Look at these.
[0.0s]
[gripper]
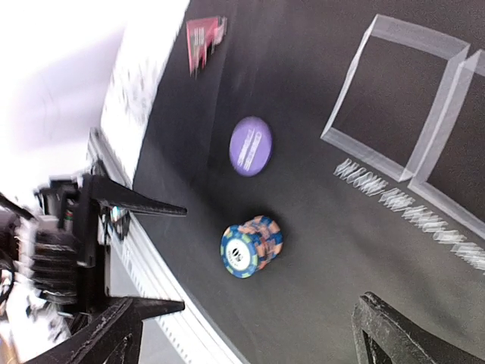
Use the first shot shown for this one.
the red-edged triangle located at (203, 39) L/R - Left.
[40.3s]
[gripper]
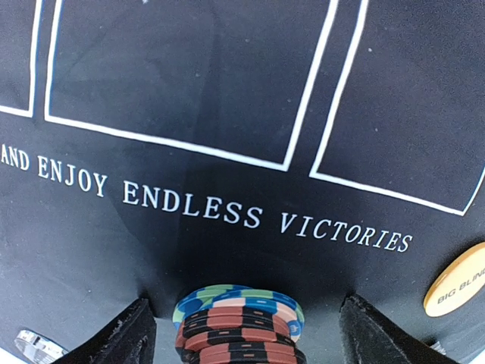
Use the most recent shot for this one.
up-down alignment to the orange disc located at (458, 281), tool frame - 7 millimetres up.
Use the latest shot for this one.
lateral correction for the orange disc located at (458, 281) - 101 millimetres to the right.
